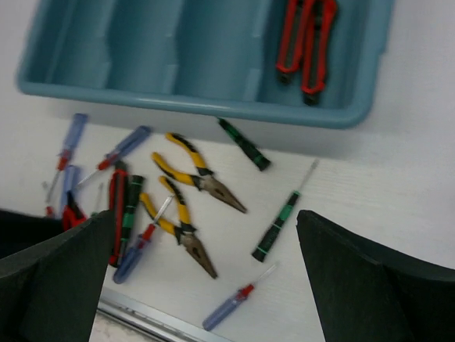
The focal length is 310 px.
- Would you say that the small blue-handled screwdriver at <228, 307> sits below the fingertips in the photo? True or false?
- True.
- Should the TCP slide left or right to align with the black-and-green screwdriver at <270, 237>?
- Right, judging by the image.
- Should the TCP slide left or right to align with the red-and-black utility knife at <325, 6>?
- Right, judging by the image.
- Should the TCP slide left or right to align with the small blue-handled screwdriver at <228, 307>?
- Right, judging by the image.
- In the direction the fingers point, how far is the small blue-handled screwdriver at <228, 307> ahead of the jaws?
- Still 4.4 cm.
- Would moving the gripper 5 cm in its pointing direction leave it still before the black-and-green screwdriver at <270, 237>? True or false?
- True.
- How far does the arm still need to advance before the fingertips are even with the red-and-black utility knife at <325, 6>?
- The red-and-black utility knife at <325, 6>: 33.2 cm.
